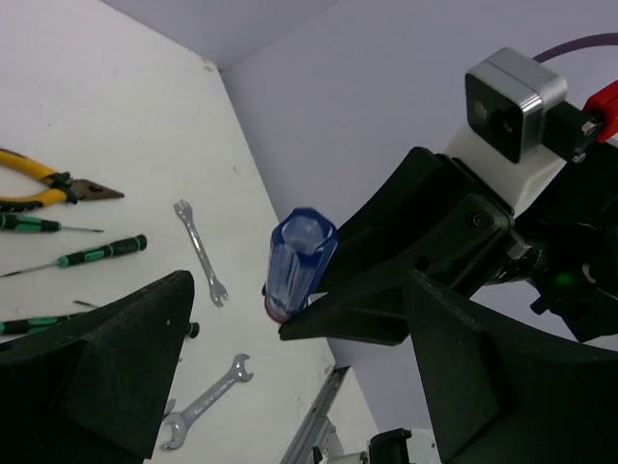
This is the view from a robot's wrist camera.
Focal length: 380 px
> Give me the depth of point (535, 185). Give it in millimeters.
Approx. 191 mm
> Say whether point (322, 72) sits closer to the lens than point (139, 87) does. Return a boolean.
False
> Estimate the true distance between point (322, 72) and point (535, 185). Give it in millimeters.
Approx. 698 mm
